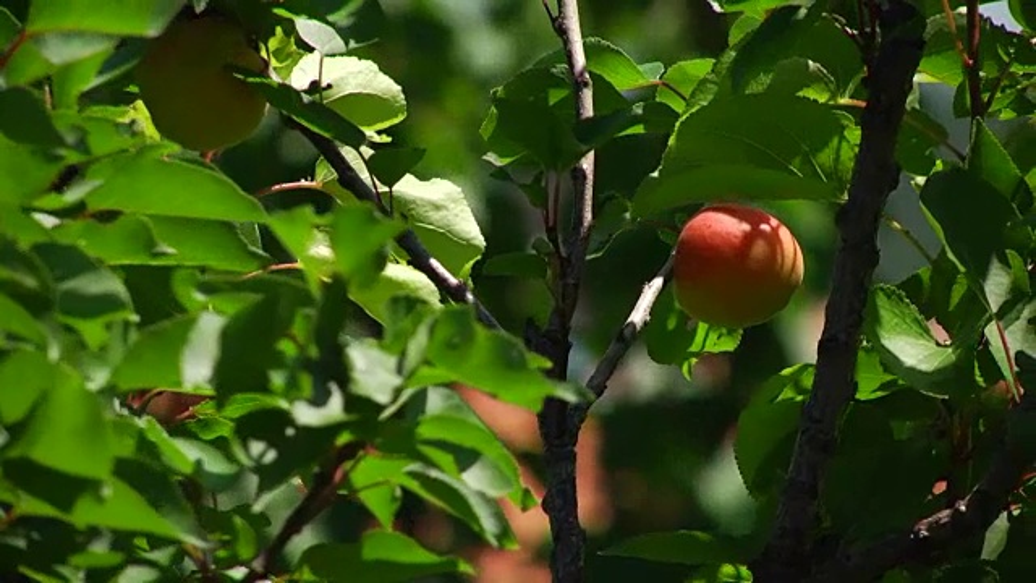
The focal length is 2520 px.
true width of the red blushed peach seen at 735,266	4.7cm
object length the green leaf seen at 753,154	7.8cm
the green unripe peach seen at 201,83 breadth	4.5cm
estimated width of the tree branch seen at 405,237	0.7cm
